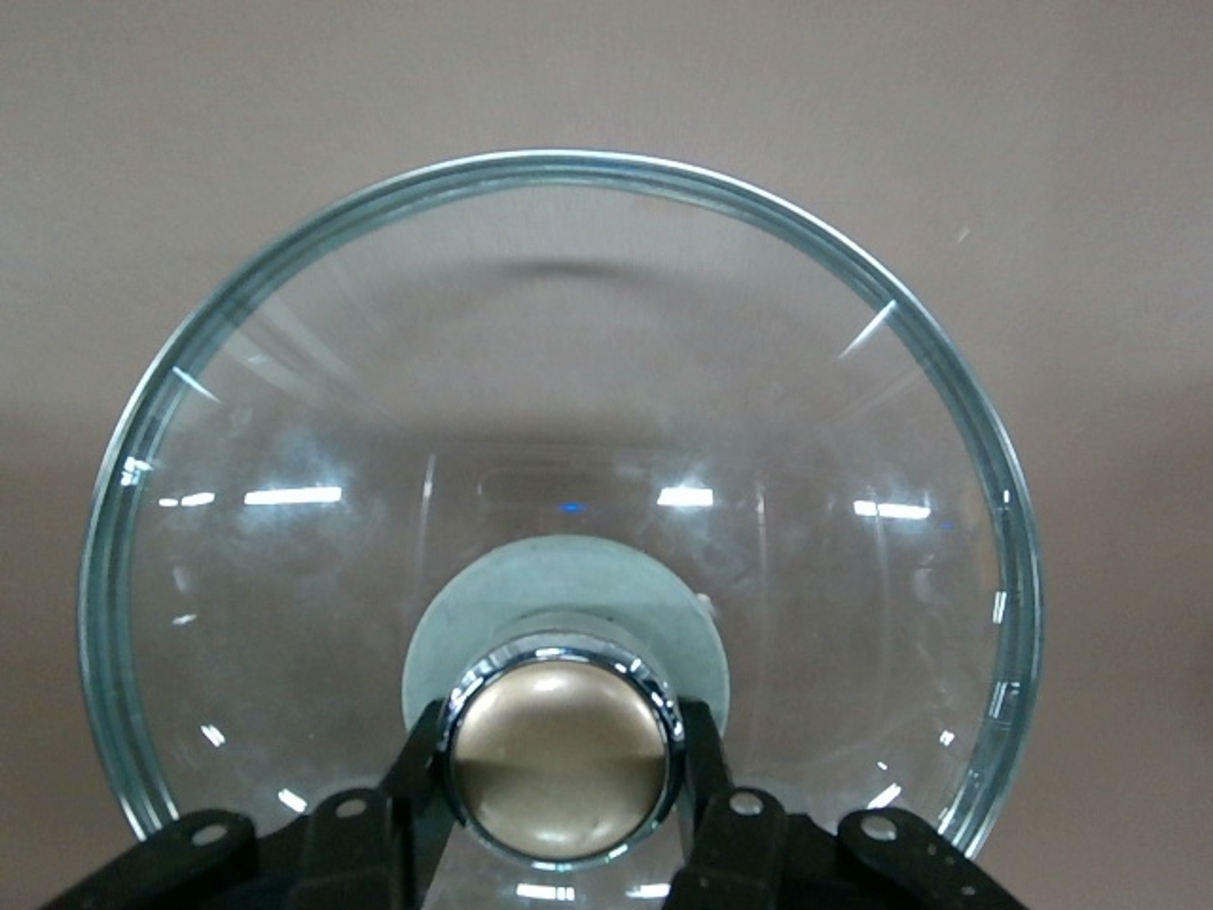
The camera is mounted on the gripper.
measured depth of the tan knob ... 0.132 metres
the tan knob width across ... 0.039 metres
